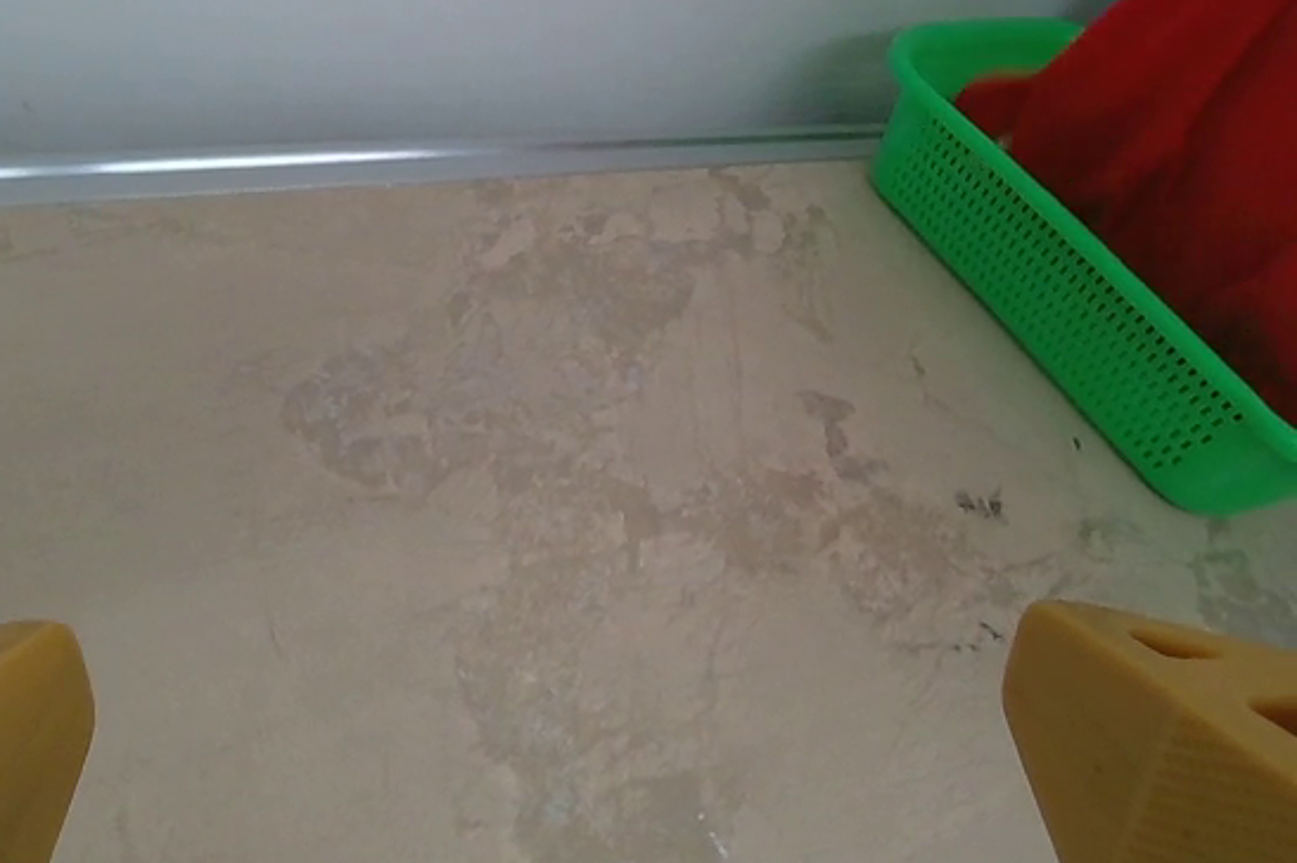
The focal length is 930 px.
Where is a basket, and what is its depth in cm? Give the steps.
Position in the image: (1061, 321)
Edges: (931, 23), (1197, 513)
Size in the image = √((1197 − 931)² + (513 − 23)²) = 558 px
Physical size ≈ 34.5 cm
Distance from the camera = focal length × physical size / size in the image = 930 × 34.5 / 558 = 57.5 cm
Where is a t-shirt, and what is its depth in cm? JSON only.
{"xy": [1203, 107], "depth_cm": 50.6}
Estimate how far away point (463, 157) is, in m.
0.571
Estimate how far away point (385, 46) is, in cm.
58.0
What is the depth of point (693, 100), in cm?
71.7
